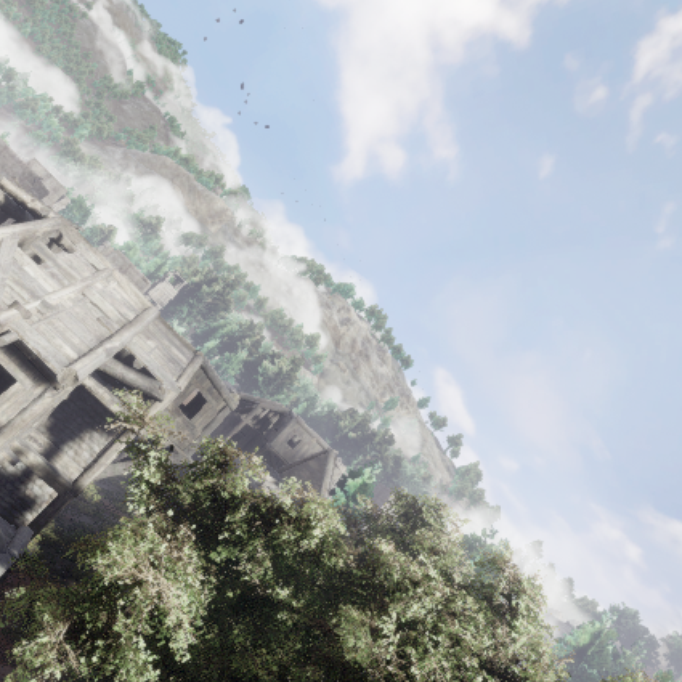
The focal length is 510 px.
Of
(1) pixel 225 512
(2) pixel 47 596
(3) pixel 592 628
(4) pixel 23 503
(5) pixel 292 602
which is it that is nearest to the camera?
(2) pixel 47 596

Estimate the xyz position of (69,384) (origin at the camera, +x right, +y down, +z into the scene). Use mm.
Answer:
(-7239, 1137, 13783)

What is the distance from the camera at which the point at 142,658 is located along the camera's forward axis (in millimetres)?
7683

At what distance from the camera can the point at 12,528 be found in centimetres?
1258

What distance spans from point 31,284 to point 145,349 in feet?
13.1

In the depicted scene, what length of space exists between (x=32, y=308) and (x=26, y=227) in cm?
396

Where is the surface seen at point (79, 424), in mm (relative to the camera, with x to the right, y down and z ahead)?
(-9394, 2970, 18592)

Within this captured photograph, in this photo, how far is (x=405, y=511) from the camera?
18772 millimetres

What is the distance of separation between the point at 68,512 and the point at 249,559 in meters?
17.6

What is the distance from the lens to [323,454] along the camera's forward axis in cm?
2926

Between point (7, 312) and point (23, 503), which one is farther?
point (23, 503)

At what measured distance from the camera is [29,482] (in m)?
18.0

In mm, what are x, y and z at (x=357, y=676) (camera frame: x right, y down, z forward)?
(371, 7762, 12184)

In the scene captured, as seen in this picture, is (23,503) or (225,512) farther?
(23,503)

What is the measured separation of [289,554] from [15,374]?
9.14m

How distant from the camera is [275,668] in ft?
27.1

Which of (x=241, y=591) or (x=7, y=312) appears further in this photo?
(x=7, y=312)

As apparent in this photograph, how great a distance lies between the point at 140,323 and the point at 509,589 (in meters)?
13.8

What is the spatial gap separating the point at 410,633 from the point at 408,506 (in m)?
10.1

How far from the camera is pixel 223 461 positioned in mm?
9780

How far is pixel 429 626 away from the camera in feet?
27.8

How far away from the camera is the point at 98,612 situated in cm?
840

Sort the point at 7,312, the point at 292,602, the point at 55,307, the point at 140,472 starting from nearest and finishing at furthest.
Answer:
1. the point at 292,602
2. the point at 140,472
3. the point at 7,312
4. the point at 55,307
